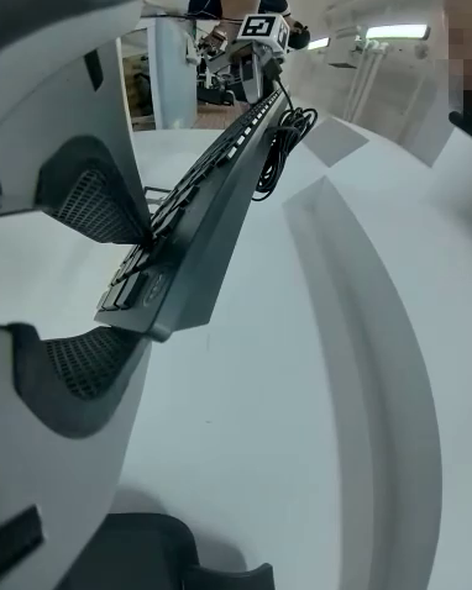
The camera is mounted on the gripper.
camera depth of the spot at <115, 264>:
46.1 cm
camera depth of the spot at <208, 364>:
41.3 cm
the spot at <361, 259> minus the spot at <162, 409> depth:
12.8 cm
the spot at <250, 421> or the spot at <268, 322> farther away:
the spot at <268, 322>
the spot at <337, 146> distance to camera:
59.0 cm
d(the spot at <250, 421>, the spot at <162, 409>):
18.9 cm
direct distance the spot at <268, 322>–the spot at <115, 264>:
44.5 cm
